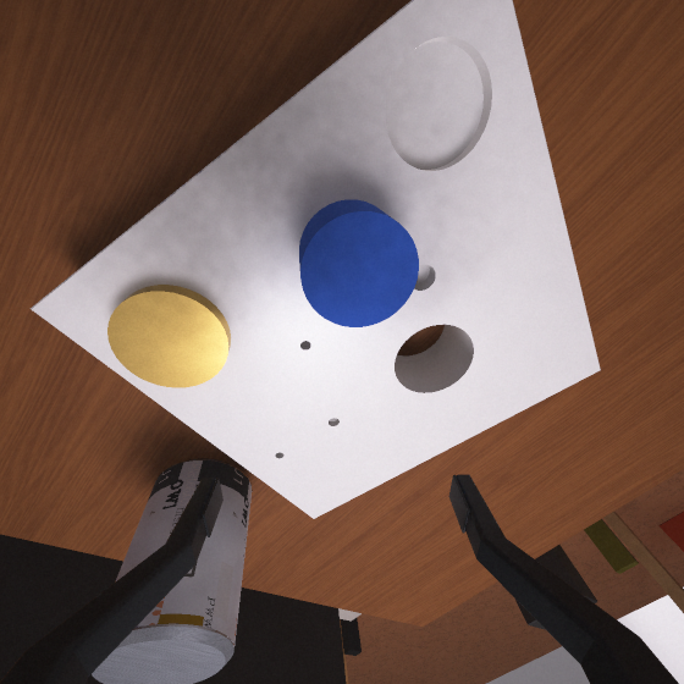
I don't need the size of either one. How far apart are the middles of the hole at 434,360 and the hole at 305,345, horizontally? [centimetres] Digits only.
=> 7.2
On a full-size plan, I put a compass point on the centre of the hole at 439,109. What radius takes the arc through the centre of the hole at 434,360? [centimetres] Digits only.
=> 11.6
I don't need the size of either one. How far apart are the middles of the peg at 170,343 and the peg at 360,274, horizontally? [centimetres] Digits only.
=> 9.0
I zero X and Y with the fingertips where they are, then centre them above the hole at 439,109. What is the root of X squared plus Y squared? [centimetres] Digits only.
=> 12.4
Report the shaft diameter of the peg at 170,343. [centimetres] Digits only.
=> 5.1
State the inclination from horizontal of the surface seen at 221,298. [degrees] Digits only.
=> 0
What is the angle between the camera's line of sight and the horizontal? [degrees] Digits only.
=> 59
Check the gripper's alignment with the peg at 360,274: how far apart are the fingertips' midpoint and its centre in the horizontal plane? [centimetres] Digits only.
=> 6.3
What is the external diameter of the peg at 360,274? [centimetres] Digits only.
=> 4.5
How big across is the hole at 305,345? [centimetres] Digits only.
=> 0.6
